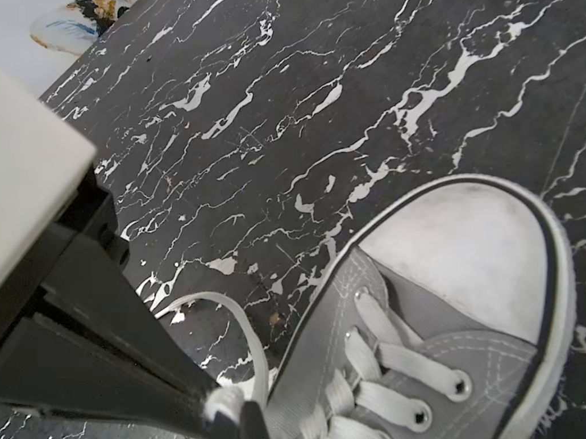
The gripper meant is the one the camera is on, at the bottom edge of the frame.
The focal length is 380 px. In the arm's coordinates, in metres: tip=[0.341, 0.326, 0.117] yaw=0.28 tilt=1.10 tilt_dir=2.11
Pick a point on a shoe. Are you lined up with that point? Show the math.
Shoe: at (419, 366)
Spot straight below the gripper: (322, 437)
Offset right in the picture ≈ 0.036 m
Offset up in the picture ≈ 0.019 m
Picture right, in the arm's axes = (cos(yaw), sin(yaw)) = (cos(0.28), sin(0.28)) = (0.961, 0.276)
Picture up, in the arm's axes = (-sin(yaw), cos(yaw)) = (-0.276, 0.961)
Move = offset right · picture right + offset up · picture up = 0.036 · (0.961, 0.276) + 0.019 · (-0.276, 0.961) = (0.029, 0.028) m
New position = tip + move = (0.341, 0.326) + (0.029, 0.028) = (0.370, 0.354) m
Distance to move = √(0.029² + 0.028²) = 0.040 m
Lined up (within 0.02 m)? 0.040 ≥ 0.02, so no
